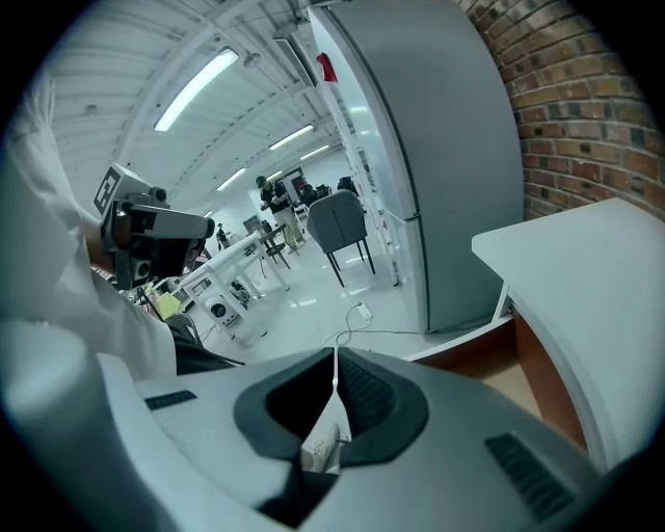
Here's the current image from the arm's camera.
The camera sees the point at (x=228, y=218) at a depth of 13.7 feet.
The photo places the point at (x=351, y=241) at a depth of 4.1 feet.
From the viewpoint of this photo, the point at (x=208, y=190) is 11.6 feet away.
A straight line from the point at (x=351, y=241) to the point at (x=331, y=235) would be 0.6 feet long.
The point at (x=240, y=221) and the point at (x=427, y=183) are 17.0 feet apart.
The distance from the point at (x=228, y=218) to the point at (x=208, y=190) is 3.4 feet.
